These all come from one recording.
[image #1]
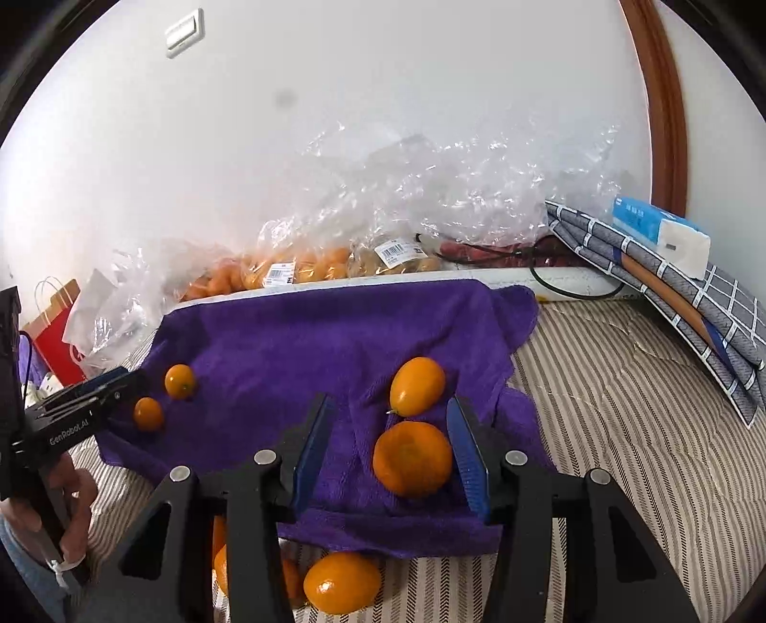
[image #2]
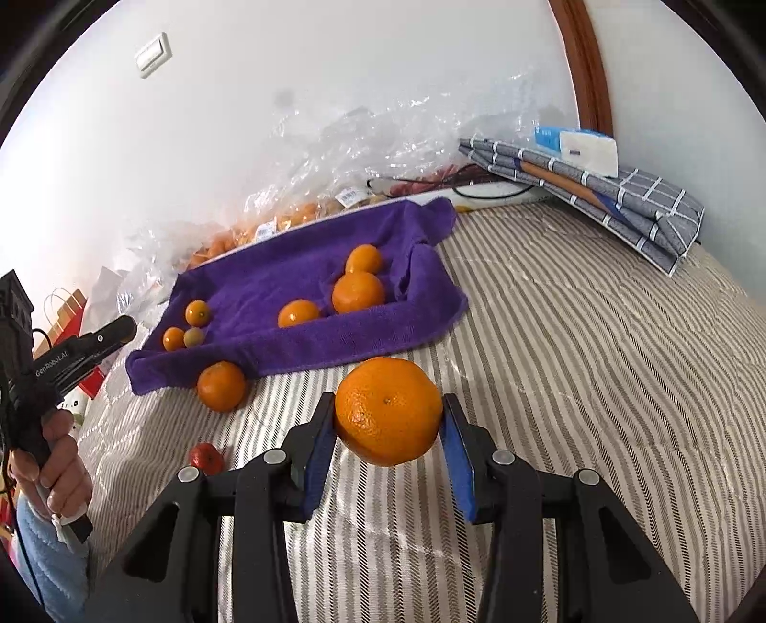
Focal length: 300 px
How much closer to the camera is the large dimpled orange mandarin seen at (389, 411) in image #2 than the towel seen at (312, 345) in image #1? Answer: 0.164 metres
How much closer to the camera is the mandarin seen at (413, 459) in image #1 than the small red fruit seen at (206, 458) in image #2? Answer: 0.029 metres
